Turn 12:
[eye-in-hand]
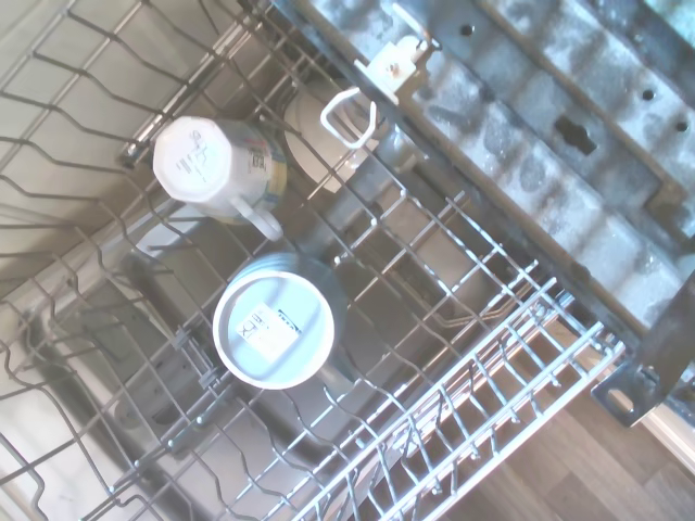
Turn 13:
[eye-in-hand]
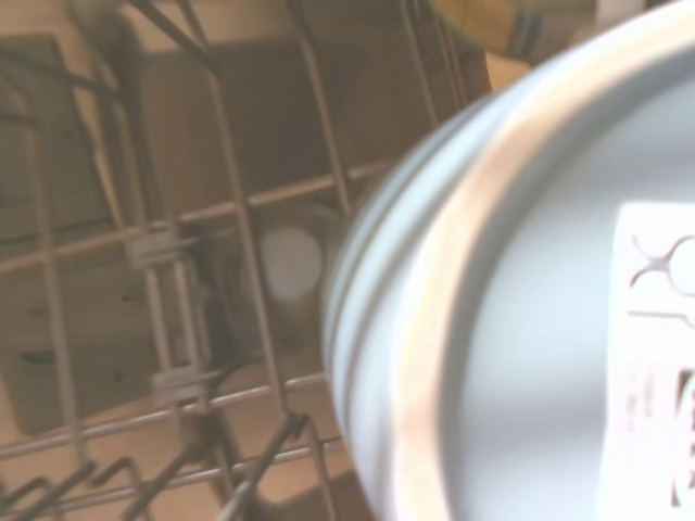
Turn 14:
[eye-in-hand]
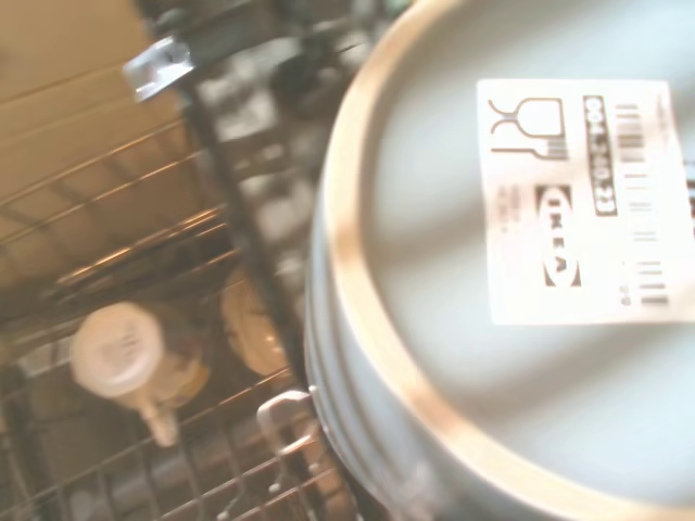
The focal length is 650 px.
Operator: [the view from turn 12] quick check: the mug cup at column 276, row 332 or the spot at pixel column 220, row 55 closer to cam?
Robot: The nearer one is the mug cup at column 276, row 332.
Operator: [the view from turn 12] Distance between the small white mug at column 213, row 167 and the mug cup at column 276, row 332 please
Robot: Estimated: 0.121 meters.
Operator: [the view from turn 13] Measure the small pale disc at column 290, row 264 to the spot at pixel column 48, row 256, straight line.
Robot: approx 0.083 meters
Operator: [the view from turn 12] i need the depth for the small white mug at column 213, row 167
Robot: 0.437 meters or so.
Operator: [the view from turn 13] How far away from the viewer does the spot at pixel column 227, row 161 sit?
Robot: Approximately 0.208 meters.
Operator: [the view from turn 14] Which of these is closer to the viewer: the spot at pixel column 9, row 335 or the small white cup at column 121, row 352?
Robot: It's the small white cup at column 121, row 352.
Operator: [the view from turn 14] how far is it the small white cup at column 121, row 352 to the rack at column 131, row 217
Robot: Just about 0.109 meters.
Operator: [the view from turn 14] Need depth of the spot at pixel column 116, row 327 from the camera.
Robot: The camera is 0.422 meters from the spot at pixel column 116, row 327.
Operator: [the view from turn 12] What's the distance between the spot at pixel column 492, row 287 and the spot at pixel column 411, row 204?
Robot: It's about 0.092 meters.
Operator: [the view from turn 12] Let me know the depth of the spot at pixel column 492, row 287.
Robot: Depth: 0.514 meters.
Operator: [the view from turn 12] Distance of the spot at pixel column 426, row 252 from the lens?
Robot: About 0.520 meters.
